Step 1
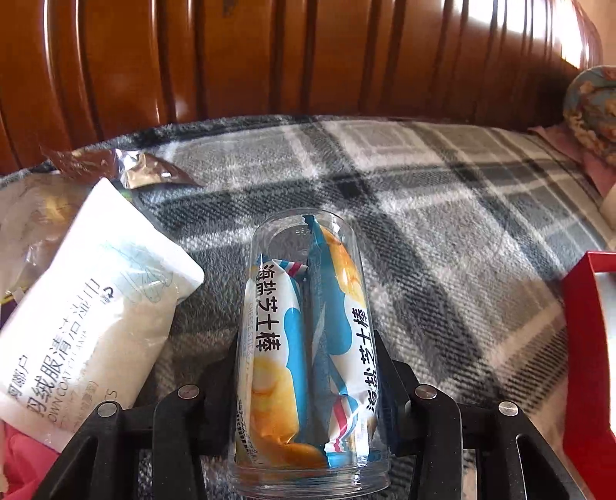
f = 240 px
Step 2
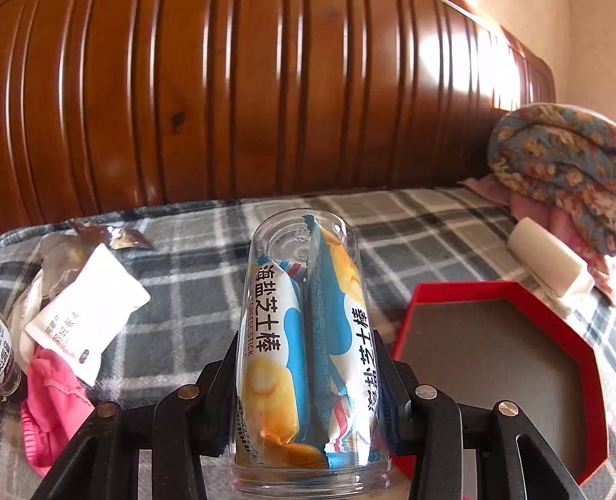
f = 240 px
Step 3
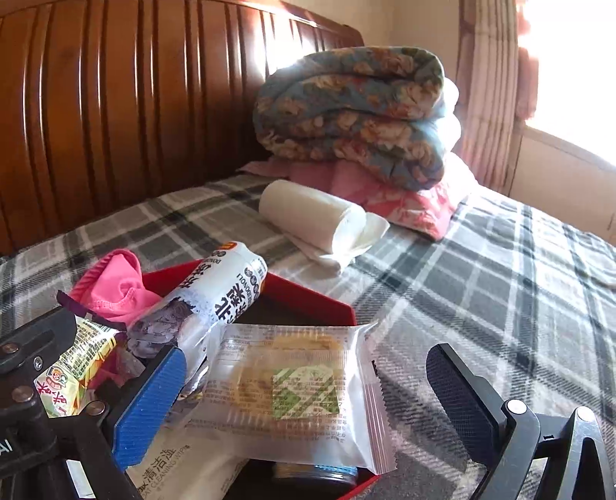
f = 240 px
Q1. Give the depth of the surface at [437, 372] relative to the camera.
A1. 8.2 centimeters

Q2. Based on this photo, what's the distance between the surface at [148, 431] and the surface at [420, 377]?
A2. 20.8 centimeters

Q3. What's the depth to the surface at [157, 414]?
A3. 6.1 centimeters

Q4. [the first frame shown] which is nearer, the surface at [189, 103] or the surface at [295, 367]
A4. the surface at [295, 367]

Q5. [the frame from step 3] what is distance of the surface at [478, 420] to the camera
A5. 4.9 centimeters

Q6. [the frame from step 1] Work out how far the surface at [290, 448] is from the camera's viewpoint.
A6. 5.5 centimeters

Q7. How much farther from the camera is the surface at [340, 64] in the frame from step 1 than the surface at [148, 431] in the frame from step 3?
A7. 25.0 centimeters

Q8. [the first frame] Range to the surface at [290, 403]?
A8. 6.6 centimeters

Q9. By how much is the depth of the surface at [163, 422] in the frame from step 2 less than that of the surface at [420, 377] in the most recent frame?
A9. 13.4 centimeters

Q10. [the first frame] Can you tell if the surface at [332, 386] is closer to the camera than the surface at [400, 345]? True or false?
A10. true

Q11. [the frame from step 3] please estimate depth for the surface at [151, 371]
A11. 6.9 centimeters

